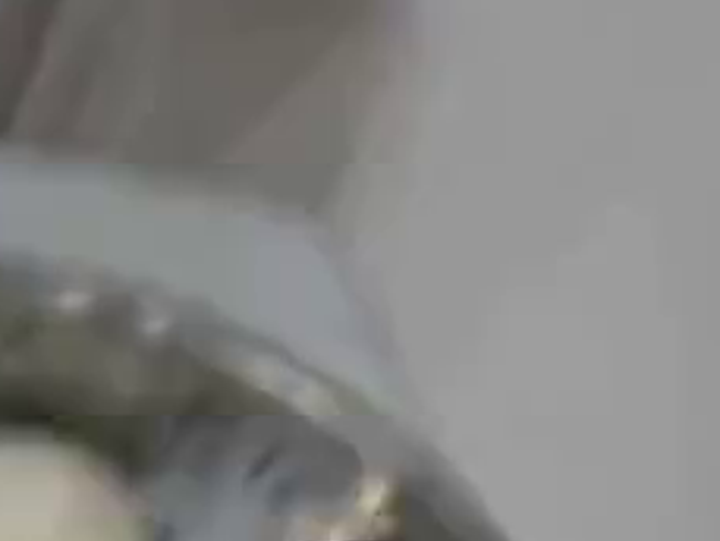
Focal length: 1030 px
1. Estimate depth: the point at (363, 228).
83.9 cm
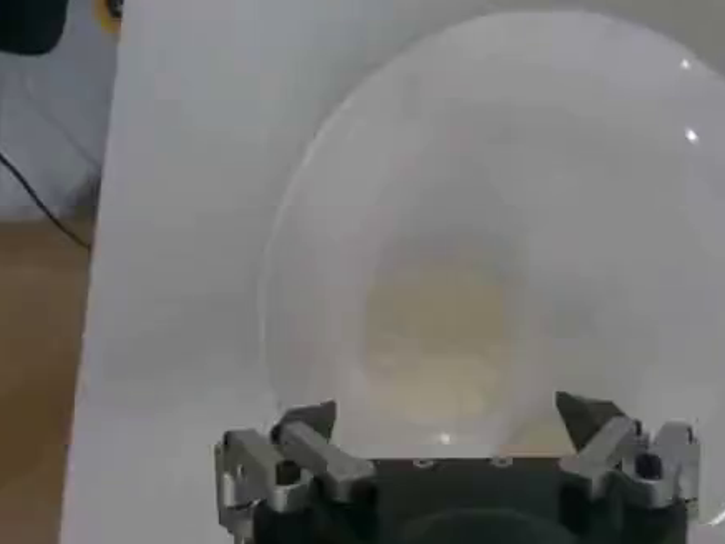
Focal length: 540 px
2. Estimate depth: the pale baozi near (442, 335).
28.4 cm
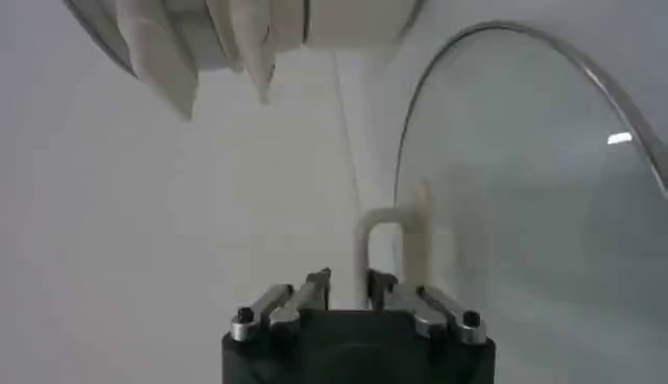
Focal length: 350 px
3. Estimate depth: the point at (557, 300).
17.3 cm
